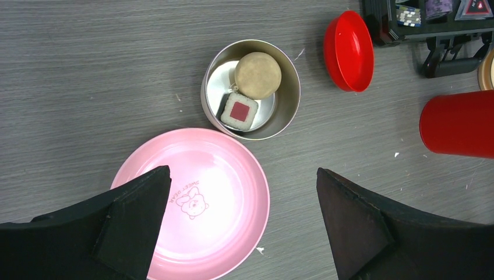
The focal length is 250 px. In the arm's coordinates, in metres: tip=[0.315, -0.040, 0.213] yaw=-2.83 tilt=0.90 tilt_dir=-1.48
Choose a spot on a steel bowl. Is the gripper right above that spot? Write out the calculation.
Steel bowl: pixel (277, 111)
Where the gripper would land: (206, 154)
Gap right in the image ≈ 0.098 m
Gap up in the image ≈ 0.060 m
Image right, in the arm's axes = (cos(yaw), sin(yaw)) = (cos(-2.83), sin(-2.83)) = (-0.952, -0.307)
Image up, in the arm's axes = (-sin(yaw), cos(yaw)) = (0.307, -0.952)
Move = gap right × image right + gap up × image up = 0.098 × (-0.952, -0.307) + 0.060 × (0.307, -0.952) = (-0.075, -0.087) m
New position = tip + move = (0.315, -0.040) + (-0.075, -0.087) = (0.240, -0.127) m
Length of the move = √((-0.075)² + (-0.087)²) = 0.115 m
Lined up (within 0.02 m)? 0.115 ≥ 0.02, so no
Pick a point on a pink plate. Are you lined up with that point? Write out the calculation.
Pink plate: pixel (216, 212)
Where the gripper would land: (206, 154)
Gap right in the image ≈ 0.015 m
Gap up in the image ≈ -0.080 m
Image right, in the arm's axes = (cos(yaw), sin(yaw)) = (cos(-2.83), sin(-2.83)) = (-0.952, -0.307)
Image up, in the arm's axes = (-sin(yaw), cos(yaw)) = (0.307, -0.952)
Move = gap right × image right + gap up × image up = 0.015 × (-0.952, -0.307) + (-0.080) × (0.307, -0.952) = (-0.039, 0.072) m
New position = tip + move = (0.315, -0.040) + (-0.039, 0.072) = (0.276, 0.032) m
Length of the move = √((-0.039)² + 0.072²) = 0.082 m
Lined up (within 0.02 m)? 0.082 ≥ 0.02, so no
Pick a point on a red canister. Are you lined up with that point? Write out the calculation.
Red canister: pixel (457, 118)
Where the gripper would land: (206, 154)
Gap right in the image ≈ 0.378 m
Gap up in the image ≈ 0.054 m
Image right, in the arm's axes = (cos(yaw), sin(yaw)) = (cos(-2.83), sin(-2.83)) = (-0.952, -0.307)
Image up, in the arm's axes = (-sin(yaw), cos(yaw)) = (0.307, -0.952)
Move = gap right × image right + gap up × image up = 0.378 × (-0.952, -0.307) + 0.054 × (0.307, -0.952) = (-0.343, -0.167) m
New position = tip + move = (0.315, -0.040) + (-0.343, -0.167) = (-0.028, -0.207) m
Length of the move = √((-0.343)² + (-0.167)²) = 0.381 m
Lined up (within 0.02 m)? 0.381 ≥ 0.02, so no
